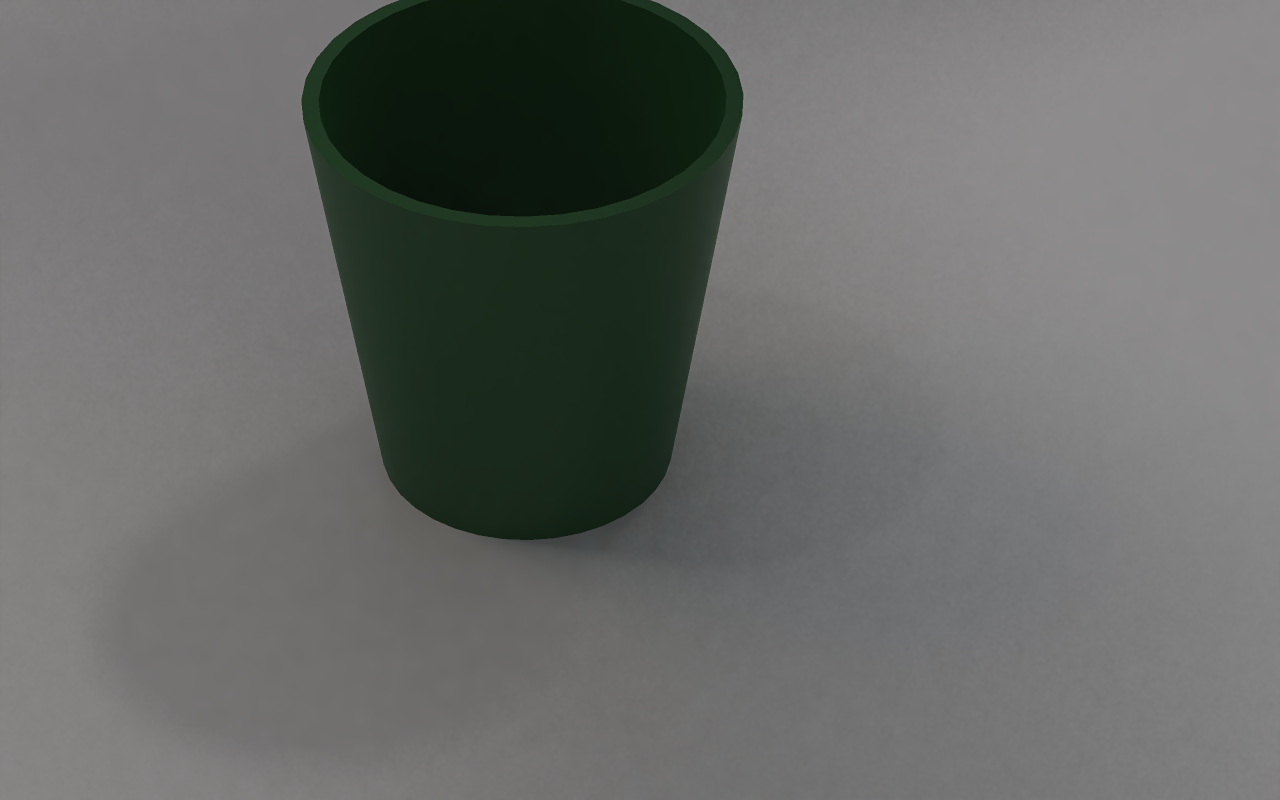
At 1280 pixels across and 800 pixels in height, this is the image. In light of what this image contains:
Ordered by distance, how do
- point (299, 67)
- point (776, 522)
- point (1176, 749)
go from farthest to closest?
point (299, 67)
point (776, 522)
point (1176, 749)

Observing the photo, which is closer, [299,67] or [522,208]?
[522,208]

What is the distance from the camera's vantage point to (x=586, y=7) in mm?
755

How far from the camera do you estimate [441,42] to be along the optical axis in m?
0.756

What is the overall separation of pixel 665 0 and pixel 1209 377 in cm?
16.6

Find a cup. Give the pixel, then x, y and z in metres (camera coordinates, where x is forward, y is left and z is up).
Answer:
(518, 313), at (0.712, 0.021, 0.015)

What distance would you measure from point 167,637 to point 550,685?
6.9 centimetres

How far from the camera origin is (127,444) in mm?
775

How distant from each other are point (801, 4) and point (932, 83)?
4.0 cm

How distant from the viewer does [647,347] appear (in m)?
0.730

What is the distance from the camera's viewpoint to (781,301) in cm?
81.2

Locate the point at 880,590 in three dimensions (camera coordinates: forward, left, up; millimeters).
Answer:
(744, -43, -34)

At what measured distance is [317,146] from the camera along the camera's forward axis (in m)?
0.715

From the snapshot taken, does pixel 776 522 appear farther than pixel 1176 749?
Yes

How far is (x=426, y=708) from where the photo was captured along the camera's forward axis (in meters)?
0.719

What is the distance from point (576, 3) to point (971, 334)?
0.353 ft

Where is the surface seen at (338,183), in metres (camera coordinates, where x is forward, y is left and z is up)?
(0.712, 0.052, 0.037)

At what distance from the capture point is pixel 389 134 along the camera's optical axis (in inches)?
29.79
